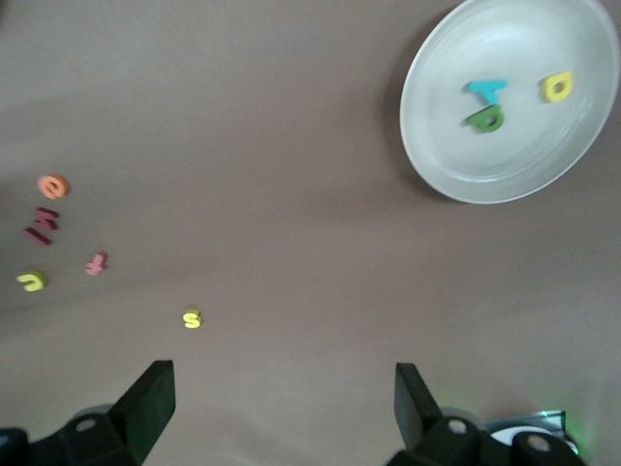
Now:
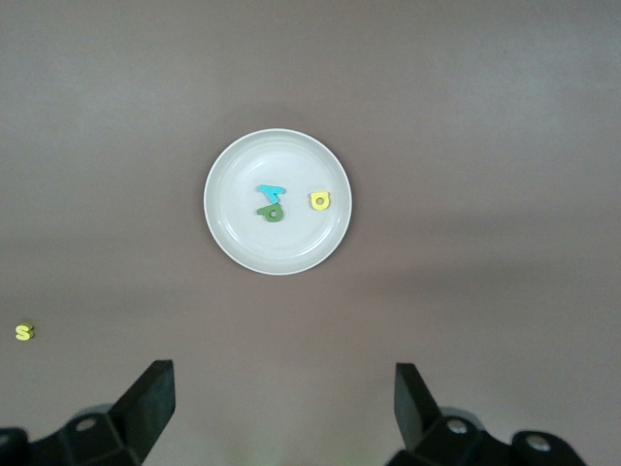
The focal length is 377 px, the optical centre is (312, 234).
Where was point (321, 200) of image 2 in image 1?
[560, 86]
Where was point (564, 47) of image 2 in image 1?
out of view
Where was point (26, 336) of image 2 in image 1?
[196, 323]
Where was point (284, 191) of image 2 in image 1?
[505, 84]
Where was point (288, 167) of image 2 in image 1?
[512, 45]
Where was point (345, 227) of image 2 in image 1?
[603, 119]
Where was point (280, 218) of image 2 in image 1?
[498, 125]
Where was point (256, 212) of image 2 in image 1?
[465, 122]
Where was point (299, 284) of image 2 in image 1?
[519, 209]
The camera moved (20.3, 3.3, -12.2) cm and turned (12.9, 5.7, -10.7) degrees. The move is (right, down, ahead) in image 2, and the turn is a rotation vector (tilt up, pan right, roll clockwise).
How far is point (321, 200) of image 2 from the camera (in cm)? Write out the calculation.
Same point in image 1: (560, 86)
Lens distortion: small
Without the rotation = (560, 86) rotated by (-12.9, -5.7, 10.7) degrees = (513, 222)
Disparity in x = 513 - 321 = 192 px
Pixels from centre = 513 - 312 = 201 px
Depth = (focal length * move right - pixels from centre * move ahead) / disparity = (377 * 20.3 - 201 * (-12.2)) / 192 = (7653.1 - (-2452.2)) / 192 = 10105.3 / 192 = 52.6 cm
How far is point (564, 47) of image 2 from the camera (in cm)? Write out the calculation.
Same point in image 1: out of view, so can't triangulate
Estimated depth ~ 48.7 cm
